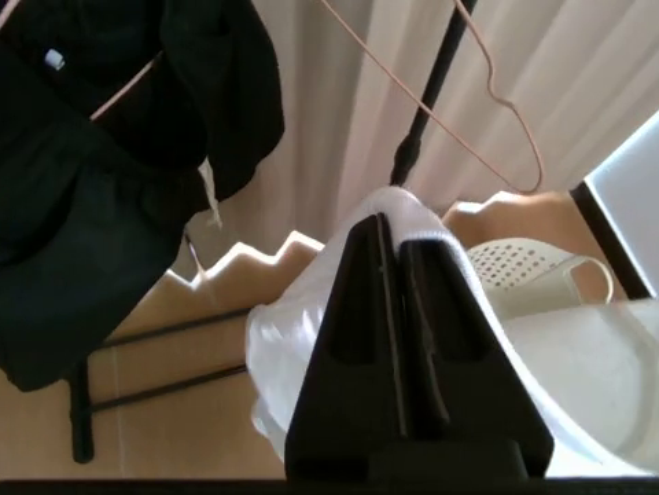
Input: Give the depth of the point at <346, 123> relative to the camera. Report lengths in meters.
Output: 0.94 m
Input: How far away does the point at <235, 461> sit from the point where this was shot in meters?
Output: 1.21 m
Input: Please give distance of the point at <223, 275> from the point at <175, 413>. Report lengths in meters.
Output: 0.42 m
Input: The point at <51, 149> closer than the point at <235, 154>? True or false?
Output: True
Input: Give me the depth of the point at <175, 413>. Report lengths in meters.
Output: 1.25 m
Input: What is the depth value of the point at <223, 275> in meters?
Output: 1.44 m
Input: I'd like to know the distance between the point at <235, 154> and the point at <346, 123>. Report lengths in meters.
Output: 0.32 m
